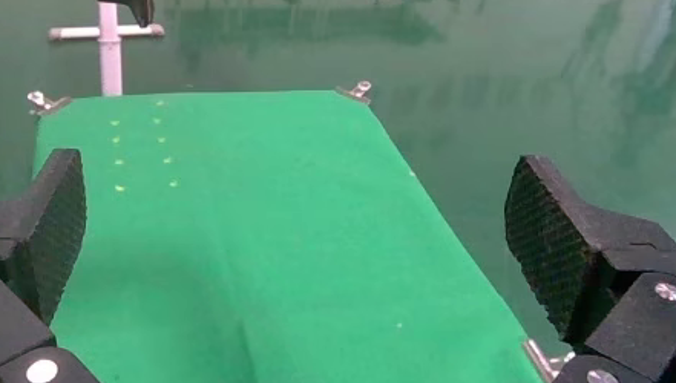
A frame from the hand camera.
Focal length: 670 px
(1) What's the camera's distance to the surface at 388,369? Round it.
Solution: 84 cm
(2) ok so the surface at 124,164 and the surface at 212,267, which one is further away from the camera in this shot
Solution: The surface at 124,164
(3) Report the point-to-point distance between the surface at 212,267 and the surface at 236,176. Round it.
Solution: 23 cm
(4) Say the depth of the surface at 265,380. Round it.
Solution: 81 cm
